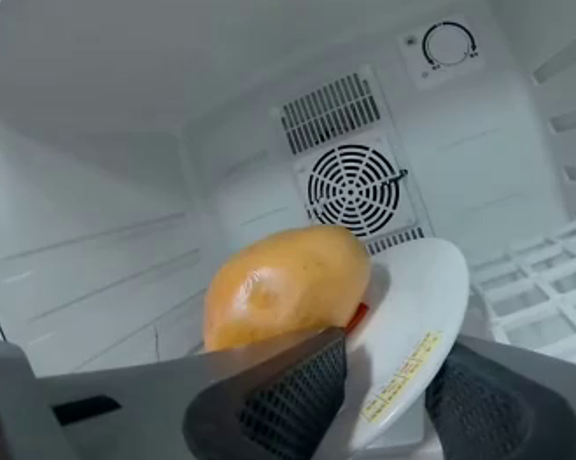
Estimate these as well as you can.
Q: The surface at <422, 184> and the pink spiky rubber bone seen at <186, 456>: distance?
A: I can't see the pink spiky rubber bone here.
